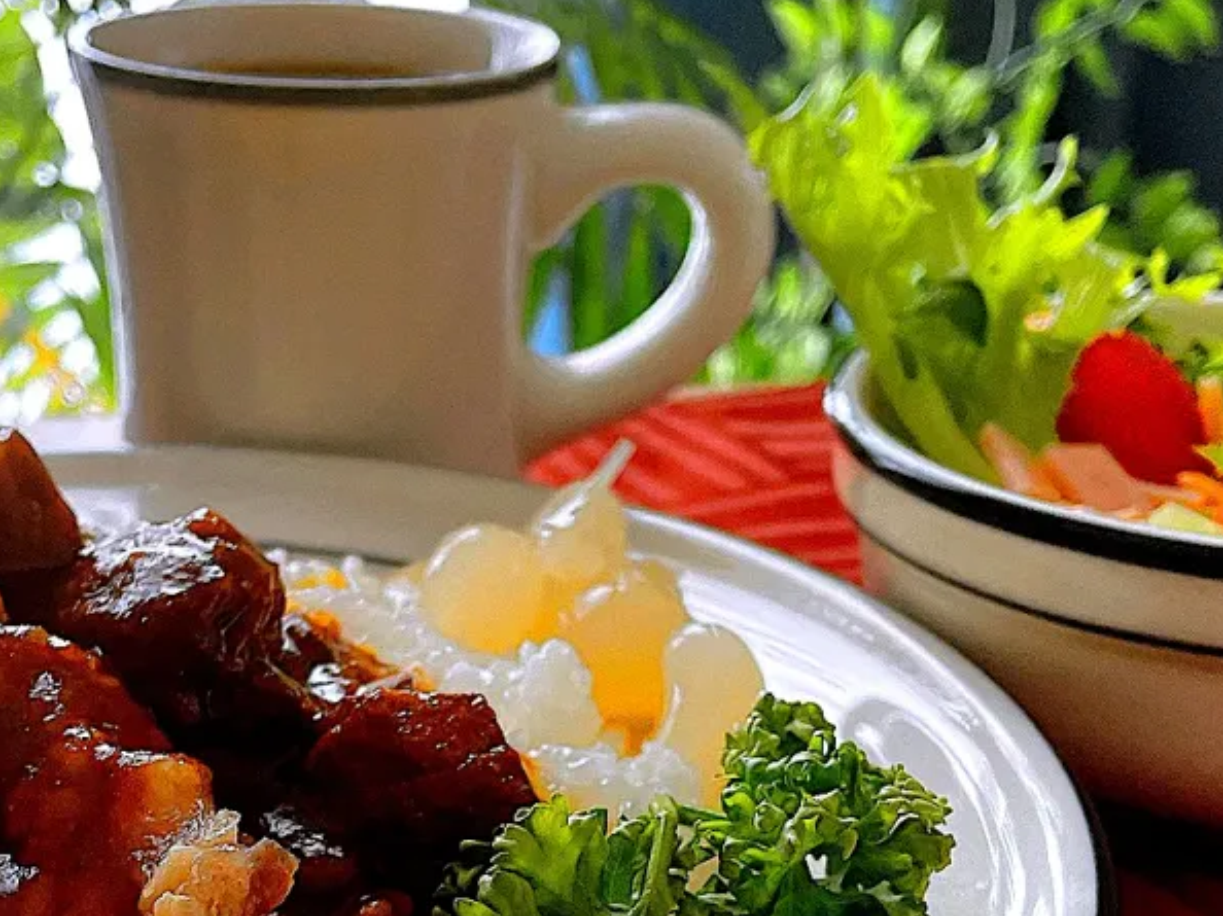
Operator: The point at (186,865) is it farther from camera than the white ceramic mug @ (383,231)? Answer yes or no.
Robot: no
Operator: closest to cam between the cherry tomato @ (1133,408) and the point at (991,754)?
Robot: point at (991,754)
Operator: In this picture, how far from the camera is the point at (882,495)? In centimeters, please.
Robot: 47.9
Operator: What's the range from the camera to the point at (812,799)? In centimeters, please.
Robot: 39.3
